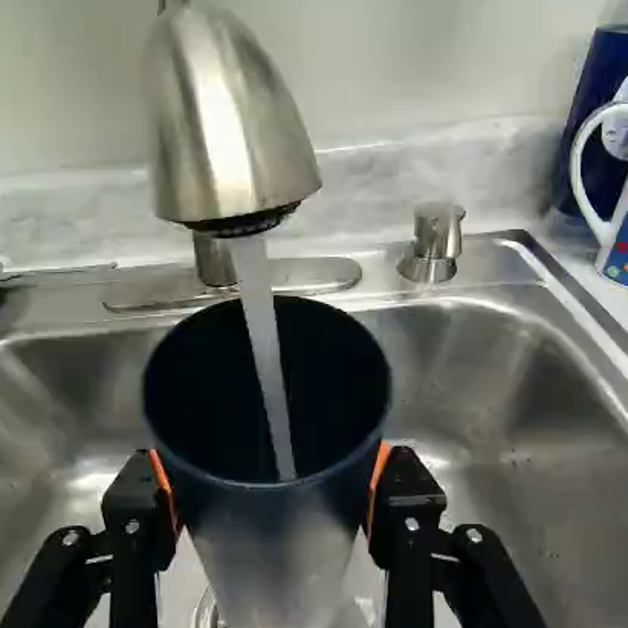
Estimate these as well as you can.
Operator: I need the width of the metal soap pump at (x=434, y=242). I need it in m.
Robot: Approximately 0.042 m.
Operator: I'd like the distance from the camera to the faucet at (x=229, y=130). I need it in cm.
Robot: Approximately 9.5 cm.
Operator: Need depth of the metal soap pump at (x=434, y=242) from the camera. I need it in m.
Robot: Approximately 0.335 m.
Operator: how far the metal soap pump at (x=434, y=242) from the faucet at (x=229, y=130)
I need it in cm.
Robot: Approximately 29.4 cm.
